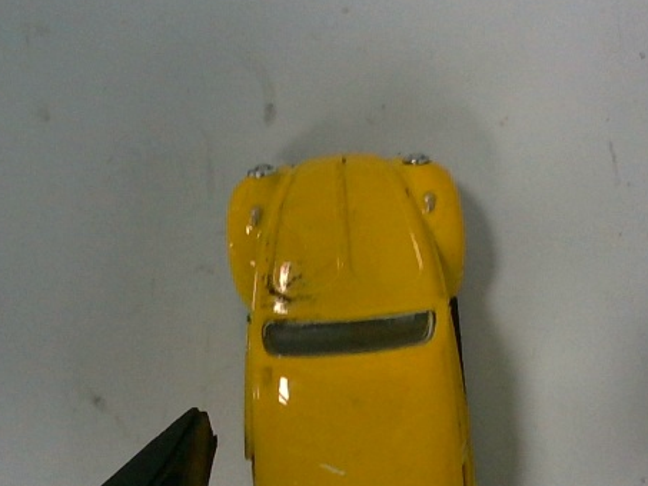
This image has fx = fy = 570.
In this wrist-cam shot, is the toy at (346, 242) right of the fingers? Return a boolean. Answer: False
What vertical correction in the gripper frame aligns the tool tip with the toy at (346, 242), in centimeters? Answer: 2.6 centimeters up
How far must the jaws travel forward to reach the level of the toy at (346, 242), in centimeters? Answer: 1.6 centimeters
